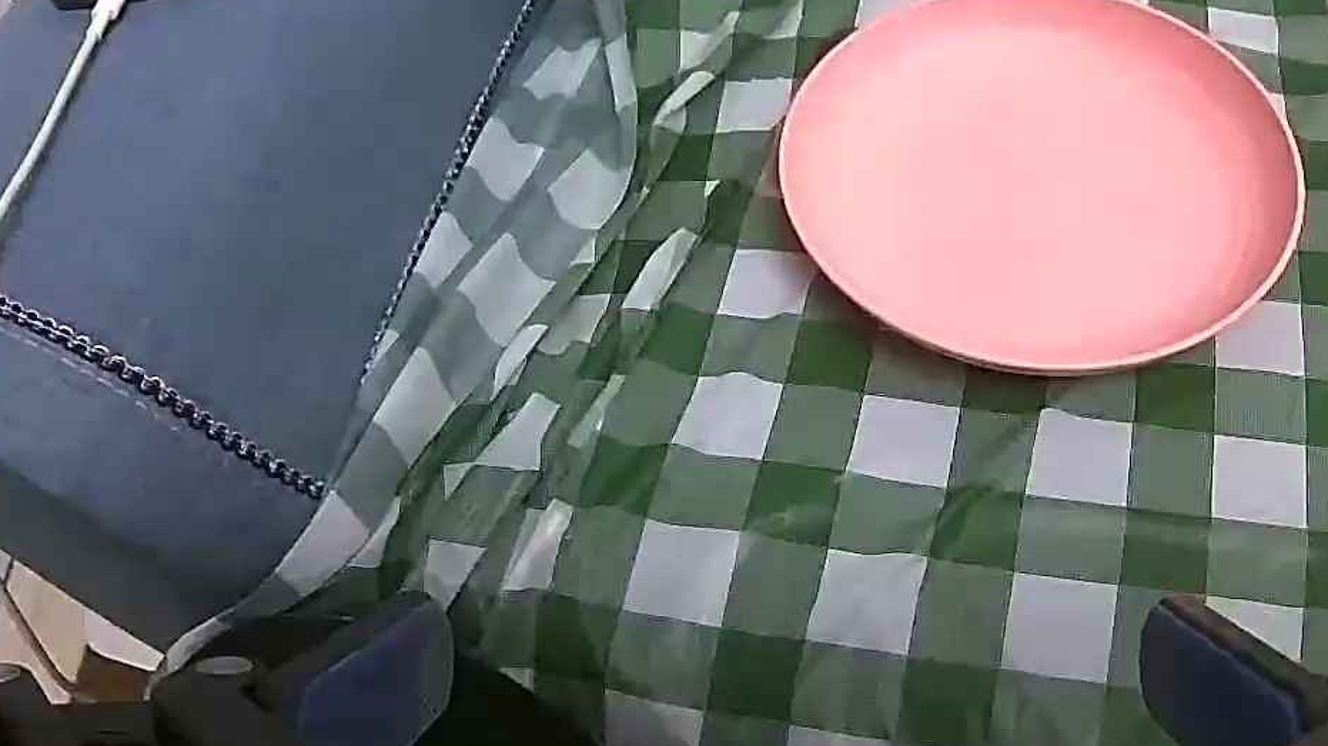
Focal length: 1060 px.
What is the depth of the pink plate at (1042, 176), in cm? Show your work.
True size: about 19.8 cm
Opposite edges: (778, 146), (1305, 212)
Size in the image = sqrt((1305 - 778)^2 + (212 - 146)^2) = 531 px
Depth = focal length * true size / size in the image = 1060 * 19.8 / 531 = 39.5 cm
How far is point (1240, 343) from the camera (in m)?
0.351
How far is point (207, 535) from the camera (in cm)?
26.3
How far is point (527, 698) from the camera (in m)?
0.318
